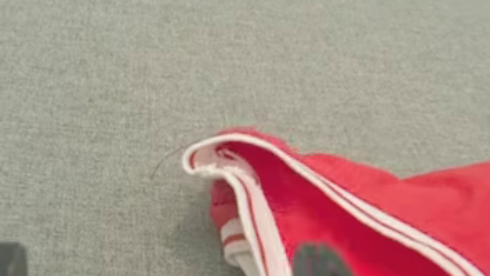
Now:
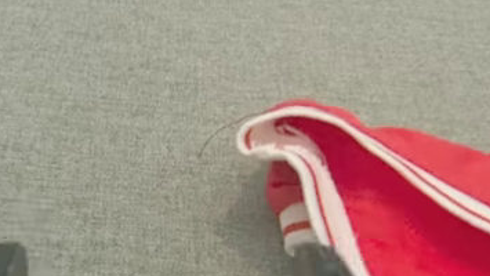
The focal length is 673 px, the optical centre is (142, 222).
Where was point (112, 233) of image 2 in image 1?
[72, 245]
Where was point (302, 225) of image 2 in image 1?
[238, 237]
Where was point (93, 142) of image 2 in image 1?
[55, 165]
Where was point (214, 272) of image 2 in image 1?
out of view
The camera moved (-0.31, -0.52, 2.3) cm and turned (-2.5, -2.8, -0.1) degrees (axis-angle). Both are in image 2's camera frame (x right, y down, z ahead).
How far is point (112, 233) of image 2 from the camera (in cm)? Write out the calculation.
In image 1: (72, 245)
Lens distortion: small
With the camera's turn undone = (72, 245) rotated by (2.5, 2.8, 0.1) degrees = (105, 215)
Parallax in y = 215 − 233 = -18 px
Pixels from centre = 215 − 222 = -7 px
Depth = (focal length × move down − pixels from centre × move ahead) ÷ parallax = (673 × (-0.52) − (-7) × 2.3) ÷ (-18) = (-349.96 − (-16.1)) ÷ (-18) = -333.86 ÷ (-18) = 18.5 cm
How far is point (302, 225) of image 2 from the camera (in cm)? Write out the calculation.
In image 1: (238, 237)
Lens distortion: small
With the camera's turn undone = (238, 237) rotated by (2.5, 2.8, 0.1) degrees = (272, 208)
Parallax in x = 272 − 302 = -30 px
Pixels from centre = 272 − 142 = 130 px
Depth = (focal length × move right − pixels from centre × move ahead) ÷ parallax = (673 × (-0.31) − 130 × 2.3) ÷ (-30) = (-208.63 − 299) ÷ (-30) = -507.63 ÷ (-30) = 16.9 cm
